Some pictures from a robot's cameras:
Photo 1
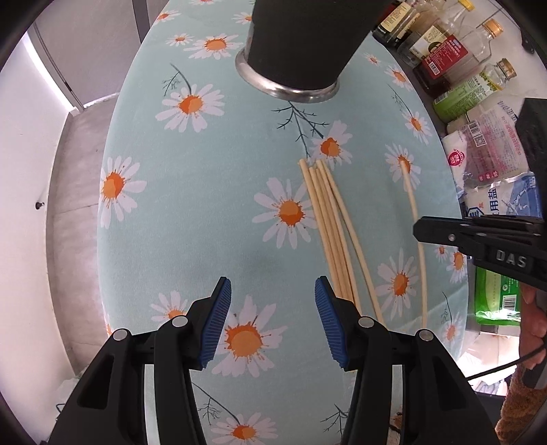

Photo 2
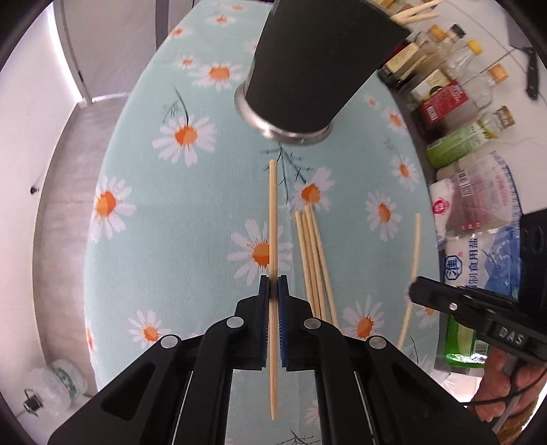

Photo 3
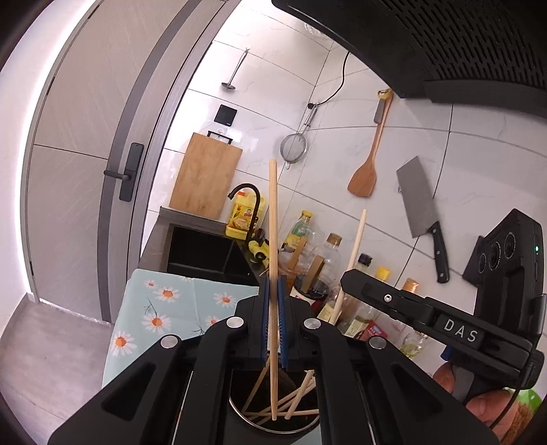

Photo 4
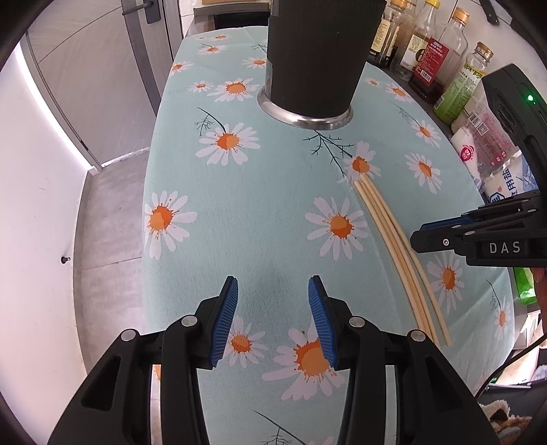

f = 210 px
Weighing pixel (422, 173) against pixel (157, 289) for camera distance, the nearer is pixel (157, 289).
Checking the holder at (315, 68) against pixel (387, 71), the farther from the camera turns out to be pixel (387, 71).
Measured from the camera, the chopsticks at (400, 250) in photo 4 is 0.161 m away.
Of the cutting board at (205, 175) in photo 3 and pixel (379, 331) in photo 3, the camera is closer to pixel (379, 331) in photo 3.
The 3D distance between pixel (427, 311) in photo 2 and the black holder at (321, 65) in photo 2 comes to 0.319 m.
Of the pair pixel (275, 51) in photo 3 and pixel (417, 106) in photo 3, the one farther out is pixel (275, 51) in photo 3.
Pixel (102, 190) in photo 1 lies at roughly 0.130 m from the camera.
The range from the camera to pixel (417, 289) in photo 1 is 0.185 m.
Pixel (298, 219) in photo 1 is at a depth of 0.163 m.
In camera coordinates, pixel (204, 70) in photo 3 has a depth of 0.742 m.
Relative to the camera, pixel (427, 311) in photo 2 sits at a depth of 0.227 m.
